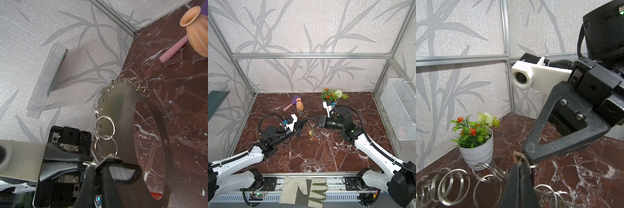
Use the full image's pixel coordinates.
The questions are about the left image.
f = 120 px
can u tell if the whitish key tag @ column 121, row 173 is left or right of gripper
Pretty sure it's right.
